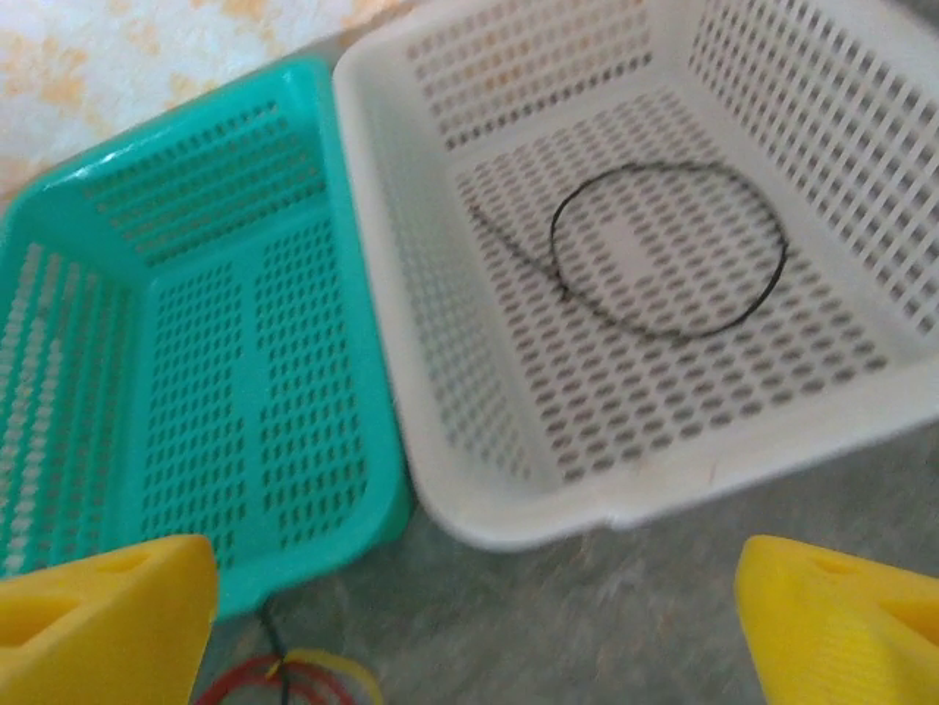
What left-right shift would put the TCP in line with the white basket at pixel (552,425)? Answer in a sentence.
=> Relative to the jaws, the side-to-side position of the white basket at pixel (552,425) is 1.6 in right.
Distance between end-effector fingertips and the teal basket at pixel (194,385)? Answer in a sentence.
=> Right now, the teal basket at pixel (194,385) is 14.9 in from the gripper tips.
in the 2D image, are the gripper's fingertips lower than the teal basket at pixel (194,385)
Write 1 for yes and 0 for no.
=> 1.
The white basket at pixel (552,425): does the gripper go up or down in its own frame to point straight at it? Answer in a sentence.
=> To aim directly at the white basket at pixel (552,425), the end effector must shift, in its own frame, down.
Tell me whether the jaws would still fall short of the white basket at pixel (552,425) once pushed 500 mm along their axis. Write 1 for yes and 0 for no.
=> 0
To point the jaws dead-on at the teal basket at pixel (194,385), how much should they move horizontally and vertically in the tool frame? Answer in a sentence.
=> To center the teal basket at pixel (194,385) on the tool axis, the gripper moves 8.0 in left and 5.2 in down.
